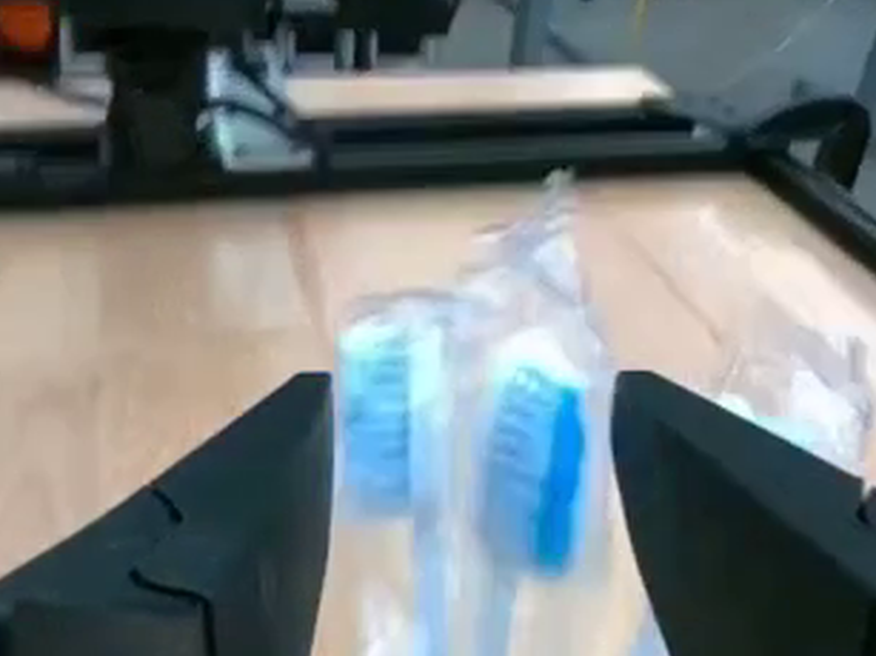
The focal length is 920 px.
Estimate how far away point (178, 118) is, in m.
0.48
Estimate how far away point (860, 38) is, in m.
3.46
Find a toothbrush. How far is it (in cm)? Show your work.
Pixel: (529, 514)
Edge pixels: (480, 543), (577, 549)
Apparent span = √((577 - 480)² + (549 - 543)²) = 97 px
True span ≈ 1.3 cm
Distance = focal length · true span / apparent span = 920 · 1.3 / 97 = 12.3 cm
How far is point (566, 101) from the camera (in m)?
0.63
